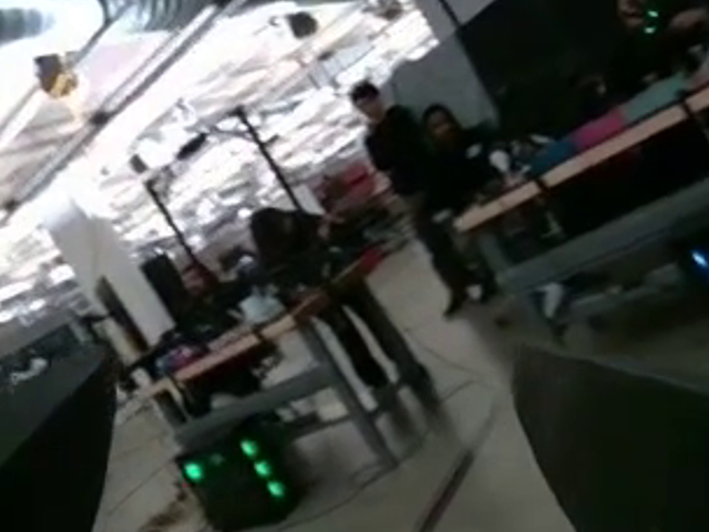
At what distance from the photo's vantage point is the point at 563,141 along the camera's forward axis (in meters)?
3.00

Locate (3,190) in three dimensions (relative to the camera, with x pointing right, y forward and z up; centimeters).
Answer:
(-238.0, 486.5, 51.4)

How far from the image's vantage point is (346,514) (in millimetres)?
3179

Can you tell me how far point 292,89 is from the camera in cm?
488.0

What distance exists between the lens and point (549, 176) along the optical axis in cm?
296.2

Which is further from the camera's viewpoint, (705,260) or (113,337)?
(113,337)

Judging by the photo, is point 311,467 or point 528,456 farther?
point 311,467

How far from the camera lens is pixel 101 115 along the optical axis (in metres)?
4.86

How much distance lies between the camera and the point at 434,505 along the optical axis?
2864mm

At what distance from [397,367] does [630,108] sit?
1.78 metres

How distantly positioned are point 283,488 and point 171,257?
182.3cm

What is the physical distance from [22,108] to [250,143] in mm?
1482

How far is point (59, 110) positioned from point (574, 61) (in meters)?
3.16

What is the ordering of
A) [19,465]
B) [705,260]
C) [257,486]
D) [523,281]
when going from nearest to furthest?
[19,465] < [705,260] < [523,281] < [257,486]

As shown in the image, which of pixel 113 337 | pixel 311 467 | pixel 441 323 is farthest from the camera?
pixel 441 323

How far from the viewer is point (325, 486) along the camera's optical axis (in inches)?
141.30

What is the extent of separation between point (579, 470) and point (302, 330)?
3.44 meters

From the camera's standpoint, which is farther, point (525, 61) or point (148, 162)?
point (148, 162)

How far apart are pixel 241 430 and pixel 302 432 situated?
1.457ft

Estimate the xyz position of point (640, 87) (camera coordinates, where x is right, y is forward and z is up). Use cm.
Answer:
(113.6, 321.9, 72.3)

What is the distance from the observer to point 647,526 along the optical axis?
8.4cm

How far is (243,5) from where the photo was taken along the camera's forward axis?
4503mm

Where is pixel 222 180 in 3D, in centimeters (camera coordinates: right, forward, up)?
(-86.3, 484.1, 55.2)
